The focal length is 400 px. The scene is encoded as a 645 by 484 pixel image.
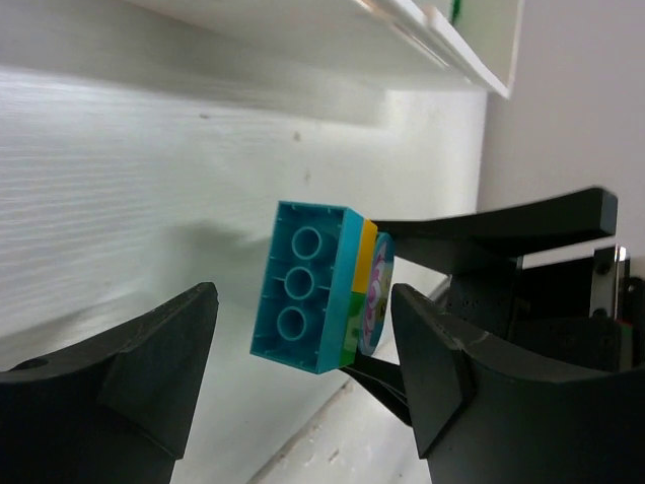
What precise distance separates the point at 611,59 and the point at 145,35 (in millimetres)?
718

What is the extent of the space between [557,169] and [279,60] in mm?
630

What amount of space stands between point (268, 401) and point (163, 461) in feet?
0.504

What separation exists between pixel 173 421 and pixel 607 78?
2.518 ft

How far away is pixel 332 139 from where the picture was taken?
0.269 m

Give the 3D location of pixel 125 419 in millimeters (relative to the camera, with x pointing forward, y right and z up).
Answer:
(79, -40, -36)

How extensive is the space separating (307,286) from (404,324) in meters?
0.042

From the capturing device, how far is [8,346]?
0.124 m

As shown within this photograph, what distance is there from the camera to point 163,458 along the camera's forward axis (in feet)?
0.323

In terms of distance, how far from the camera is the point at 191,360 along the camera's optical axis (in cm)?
11.9

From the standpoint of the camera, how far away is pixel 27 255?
12.5 centimetres

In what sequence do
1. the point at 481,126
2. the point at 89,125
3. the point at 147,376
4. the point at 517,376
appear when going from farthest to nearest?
1. the point at 481,126
2. the point at 89,125
3. the point at 147,376
4. the point at 517,376

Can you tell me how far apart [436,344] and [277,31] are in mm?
137

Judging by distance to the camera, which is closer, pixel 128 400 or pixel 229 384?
pixel 128 400

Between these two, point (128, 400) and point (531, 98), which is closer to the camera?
point (128, 400)

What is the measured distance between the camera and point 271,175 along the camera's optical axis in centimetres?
22.0

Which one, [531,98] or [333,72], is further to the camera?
[531,98]

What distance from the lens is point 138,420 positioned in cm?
8.5

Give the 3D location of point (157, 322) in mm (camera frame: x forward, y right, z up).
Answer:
(102, -43, -21)

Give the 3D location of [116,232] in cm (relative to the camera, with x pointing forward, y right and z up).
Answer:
(14.8, -7.7, 0.3)

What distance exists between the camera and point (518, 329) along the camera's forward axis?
181 millimetres

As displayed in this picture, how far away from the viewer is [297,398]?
0.901 ft

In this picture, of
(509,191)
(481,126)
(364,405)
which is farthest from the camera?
(509,191)
